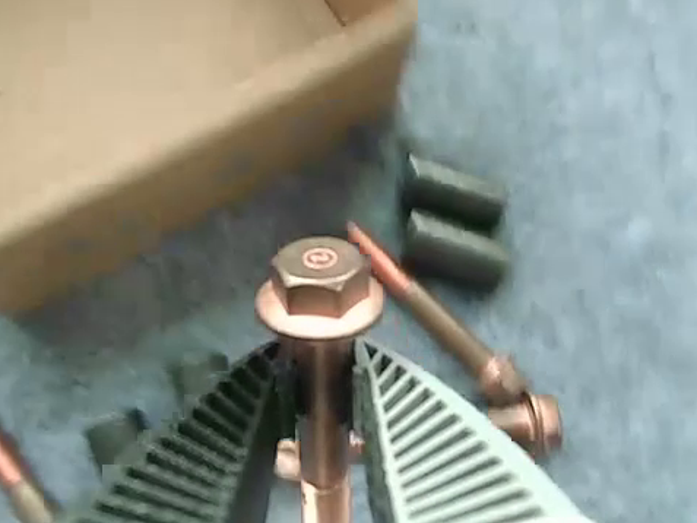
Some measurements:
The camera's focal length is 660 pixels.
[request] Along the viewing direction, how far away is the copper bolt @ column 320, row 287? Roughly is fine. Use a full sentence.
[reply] The copper bolt @ column 320, row 287 is at a depth of 11 cm.
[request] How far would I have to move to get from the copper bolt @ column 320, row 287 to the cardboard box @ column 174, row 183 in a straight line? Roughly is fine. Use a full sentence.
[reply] In the real scene, the copper bolt @ column 320, row 287 and the cardboard box @ column 174, row 183 are separated by 10 cm, point to point.
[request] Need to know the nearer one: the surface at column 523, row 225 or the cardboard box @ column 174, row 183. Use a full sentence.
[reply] Depth-wise, of the surface at column 523, row 225 and the cardboard box @ column 174, row 183, the nearer is the cardboard box @ column 174, row 183.
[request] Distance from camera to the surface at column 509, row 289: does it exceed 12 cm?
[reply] yes
